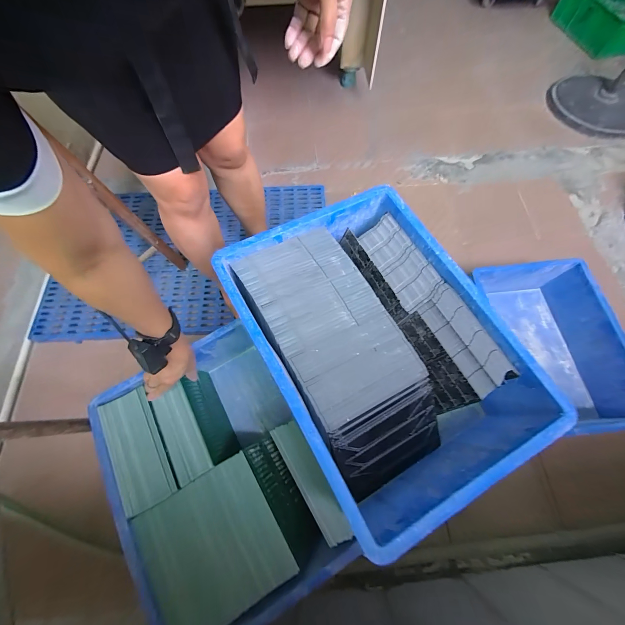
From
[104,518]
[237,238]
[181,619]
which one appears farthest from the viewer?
[237,238]

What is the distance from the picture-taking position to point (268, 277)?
0.475 m

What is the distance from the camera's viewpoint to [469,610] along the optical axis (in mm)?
586

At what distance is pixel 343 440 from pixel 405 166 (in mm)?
1175

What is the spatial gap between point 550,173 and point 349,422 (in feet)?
5.024

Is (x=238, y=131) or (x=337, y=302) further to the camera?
(x=238, y=131)

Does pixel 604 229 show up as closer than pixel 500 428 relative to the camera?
No

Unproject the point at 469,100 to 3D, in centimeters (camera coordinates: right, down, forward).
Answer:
(90.9, -122.5, 162.8)

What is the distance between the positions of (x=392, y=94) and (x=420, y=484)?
6.936ft

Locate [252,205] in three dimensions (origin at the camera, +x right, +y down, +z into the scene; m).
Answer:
(-0.156, -0.277, 0.726)

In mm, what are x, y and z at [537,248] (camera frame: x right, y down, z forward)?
(869, -246, 1089)

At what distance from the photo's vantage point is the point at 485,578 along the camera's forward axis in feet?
2.112

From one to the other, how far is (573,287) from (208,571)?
1.166 m

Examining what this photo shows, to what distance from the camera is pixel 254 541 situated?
47.7 centimetres

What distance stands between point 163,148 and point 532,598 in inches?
43.85

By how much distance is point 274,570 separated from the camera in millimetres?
457

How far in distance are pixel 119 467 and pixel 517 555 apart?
0.934 metres

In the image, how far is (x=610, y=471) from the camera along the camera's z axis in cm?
94.3

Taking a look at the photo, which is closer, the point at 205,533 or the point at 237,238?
the point at 205,533

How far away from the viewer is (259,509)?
0.491 meters

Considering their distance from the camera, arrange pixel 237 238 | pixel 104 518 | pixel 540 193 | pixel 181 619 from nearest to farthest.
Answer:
pixel 181 619 < pixel 104 518 < pixel 237 238 < pixel 540 193

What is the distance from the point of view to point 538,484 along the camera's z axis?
765 millimetres

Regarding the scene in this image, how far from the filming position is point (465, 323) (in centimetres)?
45.7
